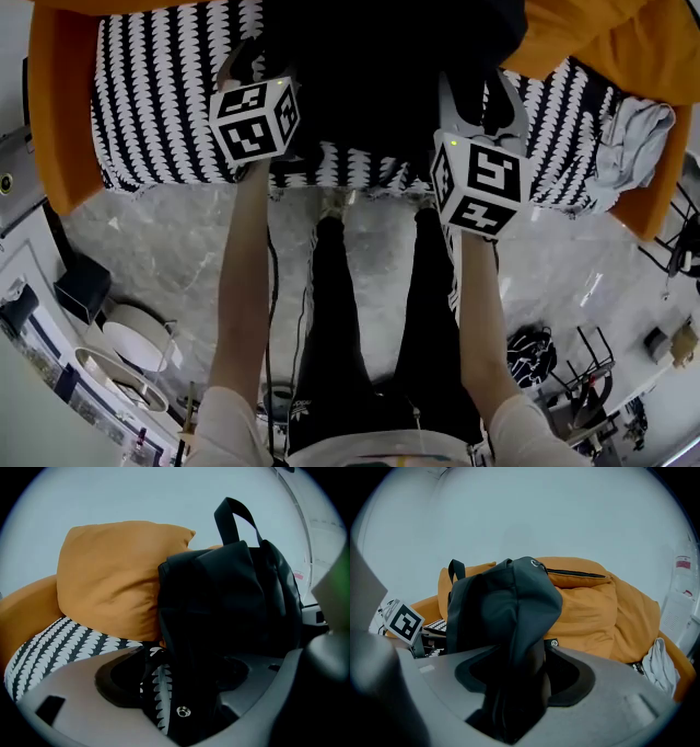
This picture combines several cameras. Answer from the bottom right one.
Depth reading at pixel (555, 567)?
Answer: approximately 243 mm
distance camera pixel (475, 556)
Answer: approximately 458 mm
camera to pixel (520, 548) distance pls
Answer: approximately 390 mm
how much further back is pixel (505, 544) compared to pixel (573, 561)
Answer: approximately 152 mm
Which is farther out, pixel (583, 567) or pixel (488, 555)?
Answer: pixel (488, 555)
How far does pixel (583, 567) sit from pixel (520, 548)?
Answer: approximately 325 mm
